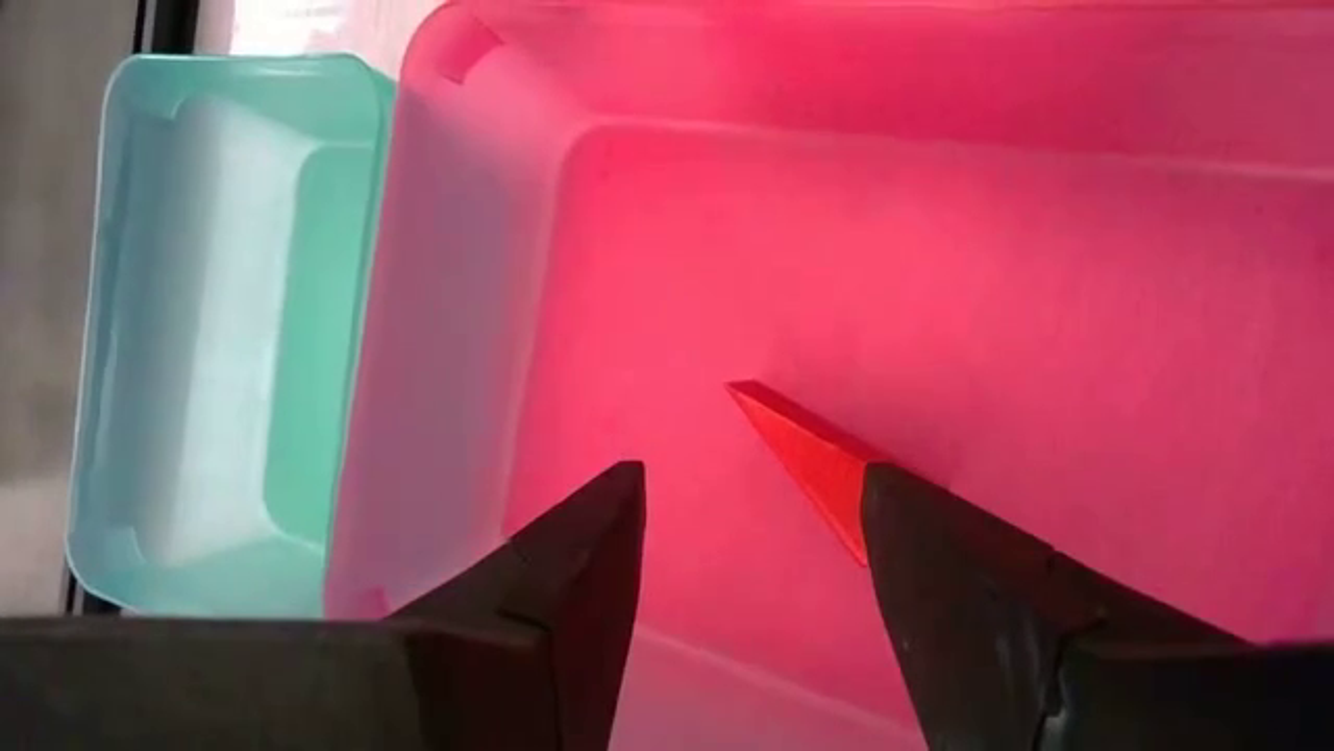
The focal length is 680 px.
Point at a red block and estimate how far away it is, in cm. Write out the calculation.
Position in the image: (803, 453)
Endpoints: (793, 478), (851, 433)
Apparent size = sqrt((851 - 793)^2 + (478 - 433)^2) = 73 px
Physical size ≈ 2.1 cm
Depth = focal length * physical size / apparent size = 680 * 2.1 / 73 = 19.6 cm
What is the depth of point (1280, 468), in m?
0.165
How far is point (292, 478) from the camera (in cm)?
29.0
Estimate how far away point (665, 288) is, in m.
0.225
